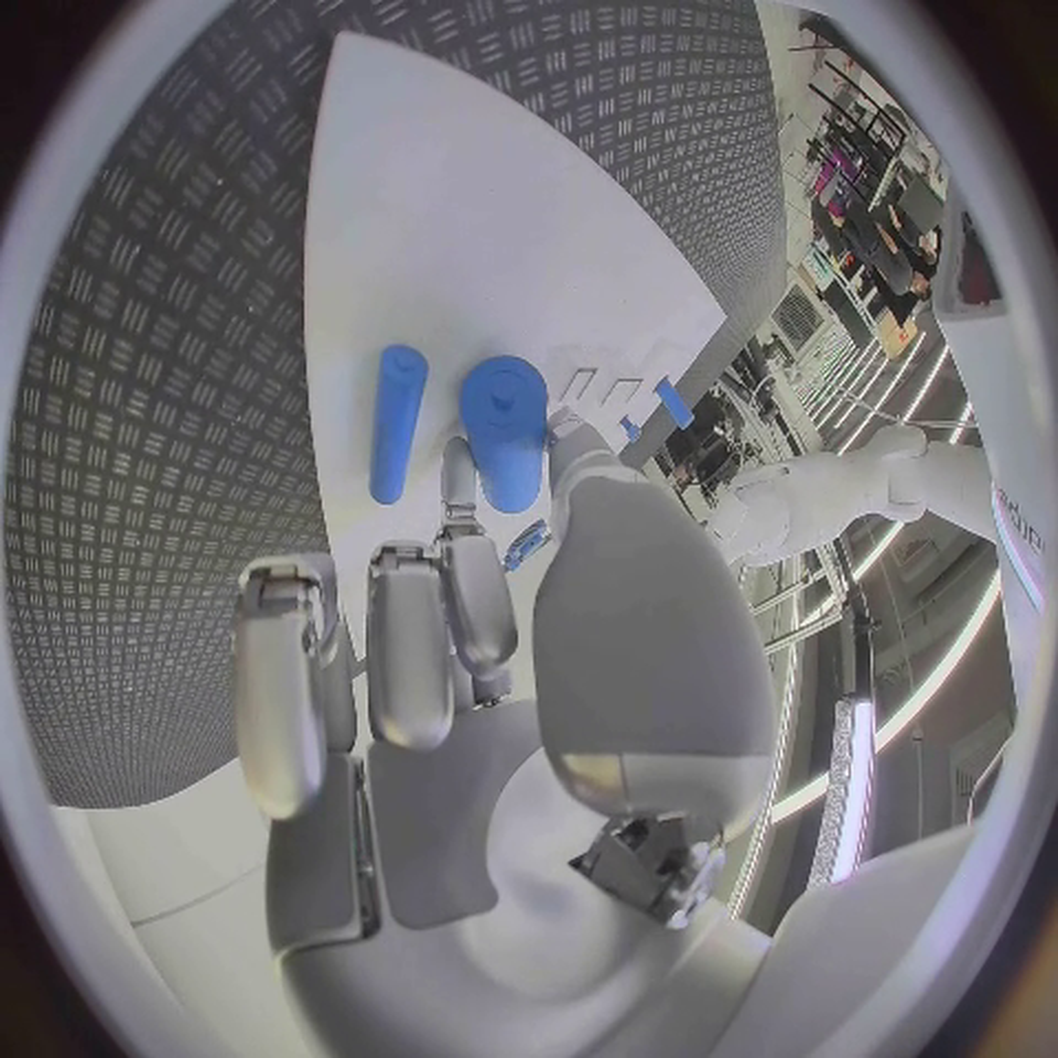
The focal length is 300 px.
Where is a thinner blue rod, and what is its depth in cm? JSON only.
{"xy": [393, 422], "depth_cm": 8.4}
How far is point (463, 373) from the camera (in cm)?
11.2
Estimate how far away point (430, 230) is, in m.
0.06
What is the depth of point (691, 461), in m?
1.74
